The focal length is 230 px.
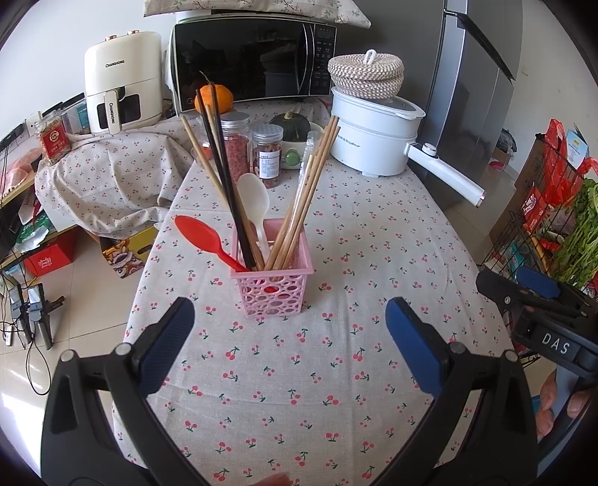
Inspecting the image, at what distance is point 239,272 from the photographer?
20.6 cm

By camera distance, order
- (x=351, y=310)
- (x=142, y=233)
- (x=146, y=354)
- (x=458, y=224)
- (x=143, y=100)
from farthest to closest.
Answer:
(x=458, y=224), (x=142, y=233), (x=143, y=100), (x=351, y=310), (x=146, y=354)

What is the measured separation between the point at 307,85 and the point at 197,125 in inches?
13.13

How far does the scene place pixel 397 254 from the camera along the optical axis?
359 millimetres

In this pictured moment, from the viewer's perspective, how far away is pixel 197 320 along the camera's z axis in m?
0.265

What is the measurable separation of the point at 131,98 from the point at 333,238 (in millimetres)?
602

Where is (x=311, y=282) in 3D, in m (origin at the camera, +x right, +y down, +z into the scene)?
(0.032, 0.066, 0.316)

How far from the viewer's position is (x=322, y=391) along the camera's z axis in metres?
0.211

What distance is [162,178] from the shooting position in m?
0.565

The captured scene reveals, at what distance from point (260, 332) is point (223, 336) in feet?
0.150

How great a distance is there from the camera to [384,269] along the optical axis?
0.336m

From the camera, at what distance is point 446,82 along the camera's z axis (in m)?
0.404

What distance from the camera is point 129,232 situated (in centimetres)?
59.4

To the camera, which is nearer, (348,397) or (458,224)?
(348,397)

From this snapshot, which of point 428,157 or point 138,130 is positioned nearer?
point 428,157

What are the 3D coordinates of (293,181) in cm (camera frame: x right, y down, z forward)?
(0.9, -11.4, 48.1)

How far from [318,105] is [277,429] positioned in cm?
82.9

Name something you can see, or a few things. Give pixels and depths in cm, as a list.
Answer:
- pink basket (272, 287): 22.9 cm
- desk (336, 374): 22.6 cm
